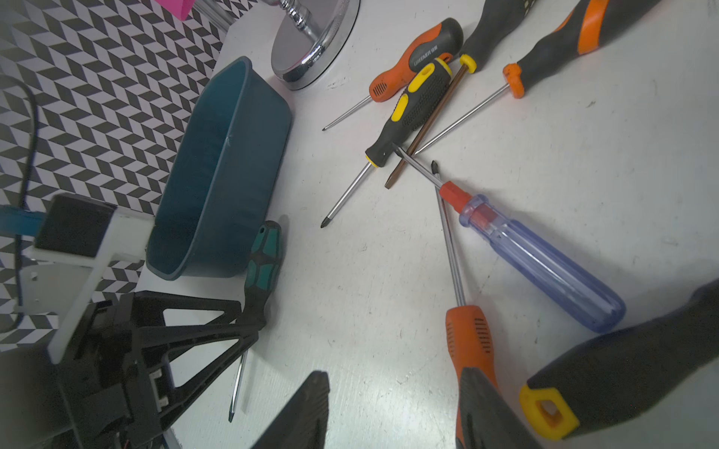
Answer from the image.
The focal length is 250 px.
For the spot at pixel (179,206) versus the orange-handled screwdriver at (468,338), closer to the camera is the orange-handled screwdriver at (468,338).
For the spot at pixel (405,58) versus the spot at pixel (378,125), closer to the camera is the spot at pixel (405,58).
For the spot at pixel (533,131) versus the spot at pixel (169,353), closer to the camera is the spot at pixel (533,131).
